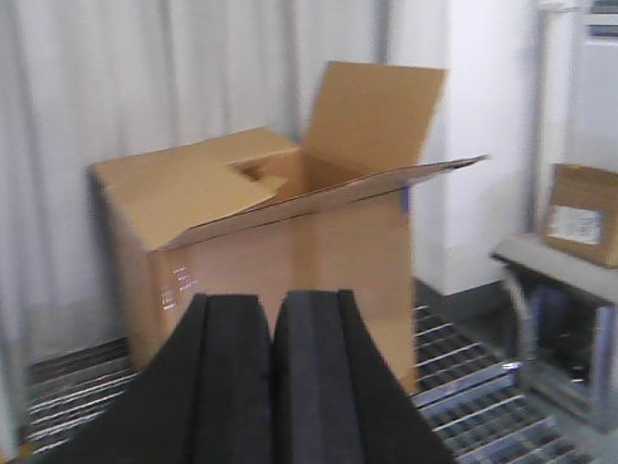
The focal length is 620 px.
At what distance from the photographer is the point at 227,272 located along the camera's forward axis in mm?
1009

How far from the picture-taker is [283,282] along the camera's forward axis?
41.97 inches

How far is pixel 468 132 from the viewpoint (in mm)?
1744

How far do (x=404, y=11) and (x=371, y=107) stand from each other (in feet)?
1.579

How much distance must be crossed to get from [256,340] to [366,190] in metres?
0.904

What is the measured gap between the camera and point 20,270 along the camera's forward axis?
1468 millimetres

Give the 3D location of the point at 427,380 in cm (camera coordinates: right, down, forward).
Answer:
(24.8, 31.1, 136.8)

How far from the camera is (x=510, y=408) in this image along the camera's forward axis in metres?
1.343

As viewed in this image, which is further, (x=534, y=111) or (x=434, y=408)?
(x=534, y=111)

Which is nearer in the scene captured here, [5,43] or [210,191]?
[210,191]

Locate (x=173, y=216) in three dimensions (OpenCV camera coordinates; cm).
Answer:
(-22.9, -2.5, 103.9)

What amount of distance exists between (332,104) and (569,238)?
0.641 meters

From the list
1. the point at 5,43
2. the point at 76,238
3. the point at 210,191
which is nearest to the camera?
the point at 210,191

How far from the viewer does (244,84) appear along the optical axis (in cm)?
158.7

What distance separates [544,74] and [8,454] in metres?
1.634

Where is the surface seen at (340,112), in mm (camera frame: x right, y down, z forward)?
(71, -268, 1380)

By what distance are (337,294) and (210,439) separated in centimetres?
3.9

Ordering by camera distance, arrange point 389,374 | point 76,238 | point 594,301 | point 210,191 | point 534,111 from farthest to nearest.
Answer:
point 534,111 > point 76,238 > point 594,301 > point 210,191 > point 389,374

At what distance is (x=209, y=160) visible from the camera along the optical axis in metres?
1.353

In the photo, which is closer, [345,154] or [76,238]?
[345,154]

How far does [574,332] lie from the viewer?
1.506m

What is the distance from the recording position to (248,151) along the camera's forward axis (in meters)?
1.472

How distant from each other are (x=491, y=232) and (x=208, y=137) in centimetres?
88.1
